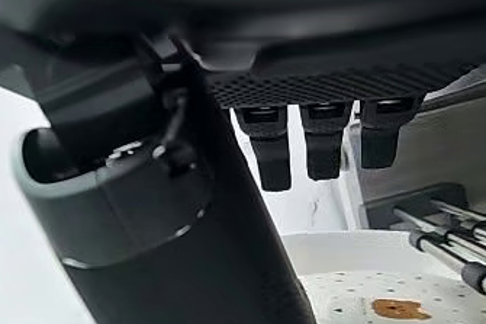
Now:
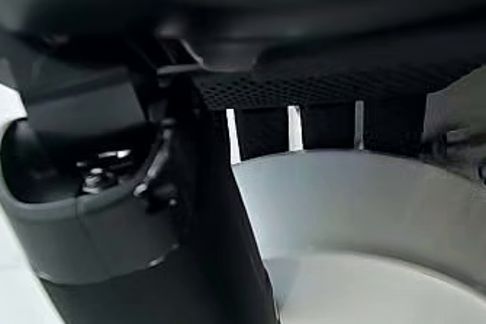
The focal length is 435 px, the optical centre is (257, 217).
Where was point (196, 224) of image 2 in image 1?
on the gripper
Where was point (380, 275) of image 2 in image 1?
out of view
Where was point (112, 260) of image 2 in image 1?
on the gripper
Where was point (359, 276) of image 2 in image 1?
out of view
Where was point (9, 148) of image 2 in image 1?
on the gripper
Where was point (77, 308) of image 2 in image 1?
on the gripper
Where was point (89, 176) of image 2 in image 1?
on the gripper
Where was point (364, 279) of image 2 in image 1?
out of view
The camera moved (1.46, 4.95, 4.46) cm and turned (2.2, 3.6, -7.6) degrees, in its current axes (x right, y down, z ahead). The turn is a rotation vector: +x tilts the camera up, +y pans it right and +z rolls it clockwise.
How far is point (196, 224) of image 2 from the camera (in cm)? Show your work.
Match in image 1: it moves with the camera, so can't triangulate
Depth by eye ≈ 6.7 cm
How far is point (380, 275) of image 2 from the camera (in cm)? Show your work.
Match in image 1: out of view, so can't triangulate
Depth by eye ≈ 12.0 cm
